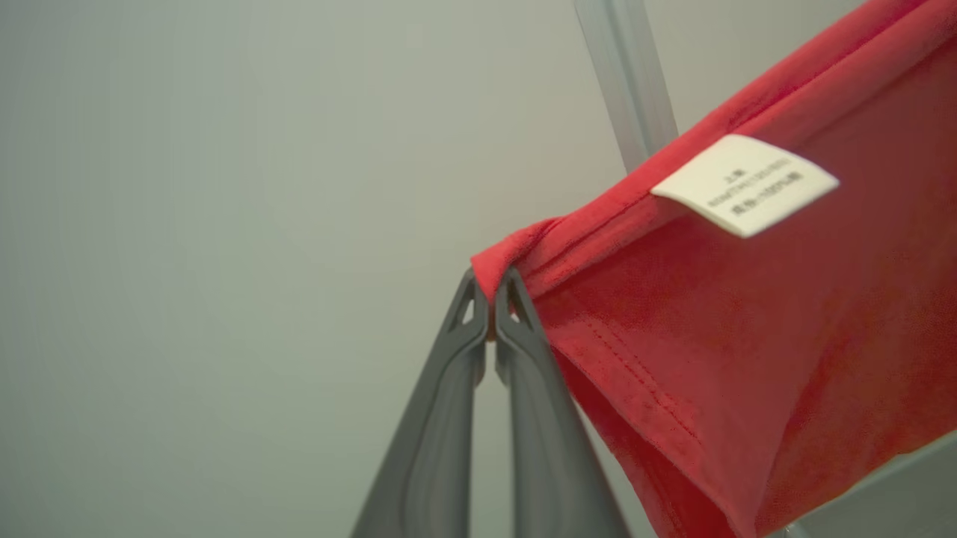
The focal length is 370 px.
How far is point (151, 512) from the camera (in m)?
0.461
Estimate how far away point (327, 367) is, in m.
0.441
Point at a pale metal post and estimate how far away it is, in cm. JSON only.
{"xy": [624, 82], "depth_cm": 41.3}
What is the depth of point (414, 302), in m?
0.437
